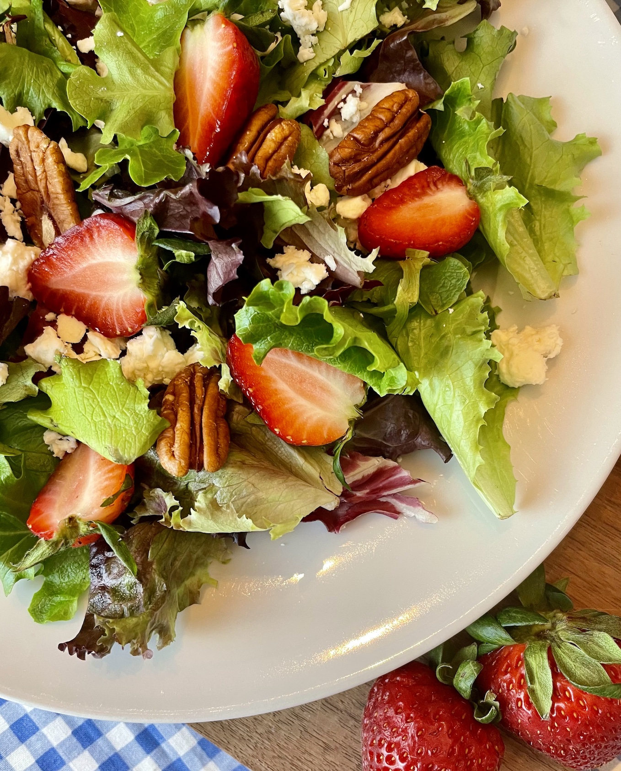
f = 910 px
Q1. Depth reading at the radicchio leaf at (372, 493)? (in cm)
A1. 23.1 centimeters

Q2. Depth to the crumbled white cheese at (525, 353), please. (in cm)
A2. 22.1 centimeters

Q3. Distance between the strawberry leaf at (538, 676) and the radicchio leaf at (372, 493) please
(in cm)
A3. 6.7 centimeters

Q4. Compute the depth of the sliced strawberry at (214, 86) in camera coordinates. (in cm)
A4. 22.5 centimeters

